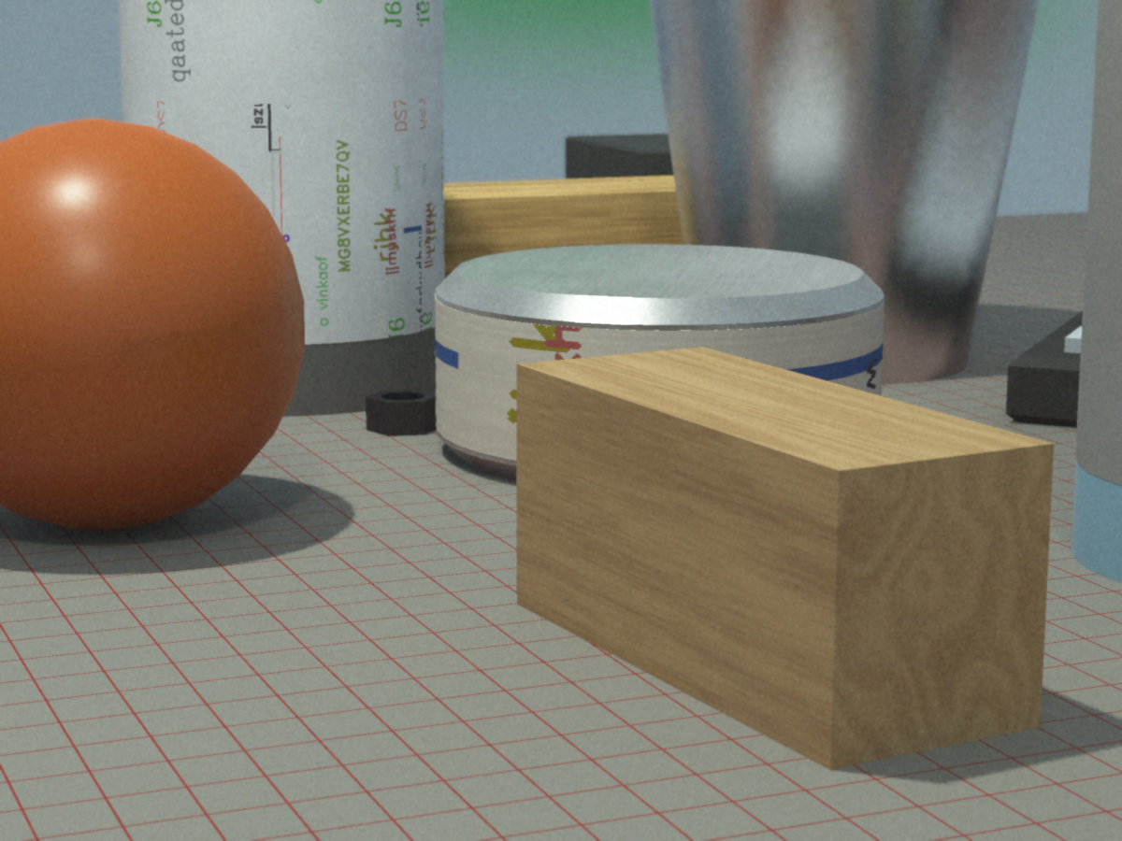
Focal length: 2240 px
Tell me the distance from the viewpoint to the block near (788, 548). I need it in cm. A rough figure will do.
Answer:
Maybe 26cm.
Give me the depth of the nut near (401, 412). I need it in cm. A rough figure will do.
Answer:
It's roughly 44cm from the lens.
Please tell me the depth of point (580, 351) as seen from the camera. I need it in cm. A rough figure will do.
Answer:
It's about 39cm away.
what is distance of the ball near (136, 324) to the camera
I need it in cm. A rough figure will do.
Answer:
34cm, roughly.
Please compare point (1079, 775) and point (598, 425) and say which is nearer to the camera.
Answer:
Point (1079, 775).
What depth does the camera see point (709, 27) at (cm)? A rough figure will do.
Answer:
49cm from the camera.
how far past point (1057, 482) is point (747, 109), depth-wise
I need it in cm. A rough figure will do.
Answer:
Depth difference is 8cm.
